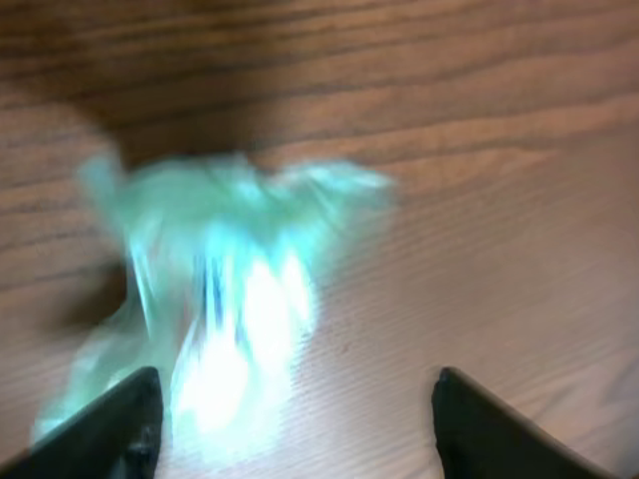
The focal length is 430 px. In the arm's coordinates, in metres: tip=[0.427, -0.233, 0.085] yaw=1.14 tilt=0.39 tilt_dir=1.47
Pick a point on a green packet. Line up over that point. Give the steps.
Green packet: at (238, 234)
Spot straight below the gripper: (210, 256)
Offset right in the picture ≈ 0.012 m
Offset up in the picture ≈ 0.008 m
Picture right, in the arm's axes = (cos(yaw), sin(yaw)) = (cos(1.14), sin(1.14)) = (0.418, 0.909)
Picture up, in the arm's axes = (-sin(yaw), cos(yaw)) = (-0.909, 0.418)
Move = offset right × picture right + offset up × picture up = 0.012 × (0.418, 0.909) + 0.008 × (-0.909, 0.418) = (-0.002, 0.014) m
Goal = tip + move = (0.427, -0.233) + (-0.002, 0.014) = (0.425, -0.219) m
Distance to move = √((-0.002)² + 0.014²) = 0.014 m
Lined up before moving (within 0.02 m)? 0.014 < 0.02, so yes
